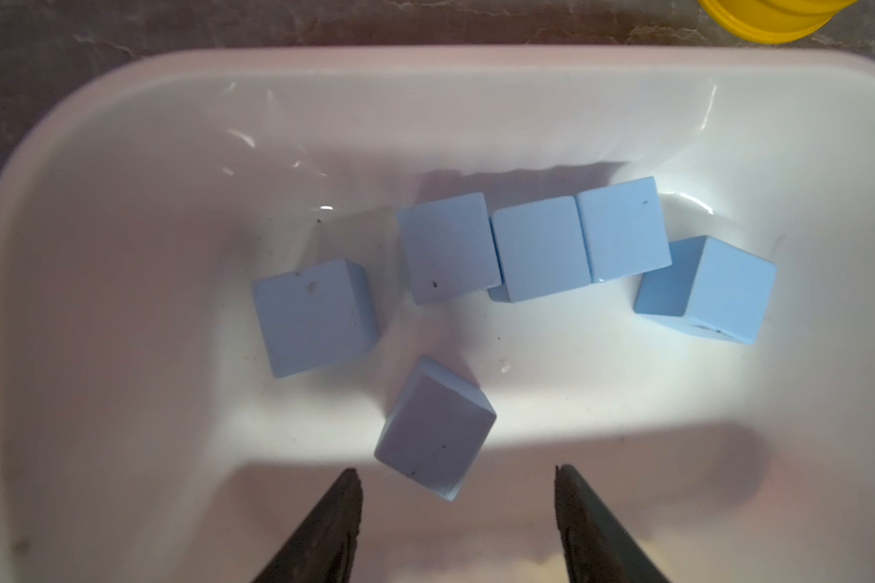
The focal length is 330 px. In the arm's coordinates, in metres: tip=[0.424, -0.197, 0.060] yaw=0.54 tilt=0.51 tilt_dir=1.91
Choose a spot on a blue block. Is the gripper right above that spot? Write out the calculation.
Blue block: at (434, 426)
Where the gripper would land: (453, 461)
Offset right in the picture ≈ -0.006 m
Offset up in the picture ≈ 0.011 m
Picture right, in the arm's axes = (cos(yaw), sin(yaw)) = (cos(0.54), sin(0.54)) = (0.858, 0.514)
Picture up, in the arm's axes = (-sin(yaw), cos(yaw)) = (-0.514, 0.858)
Move = offset right × picture right + offset up × picture up = -0.006 × (0.858, 0.514) + 0.011 × (-0.514, 0.858) = (-0.011, 0.006) m
Target = tip + move = (0.424, -0.197) + (-0.011, 0.006) = (0.413, -0.191) m
Length of the move = √((-0.011)² + 0.006²) = 0.013 m
Lined up (within 0.02 m)? 0.013 < 0.02, so yes
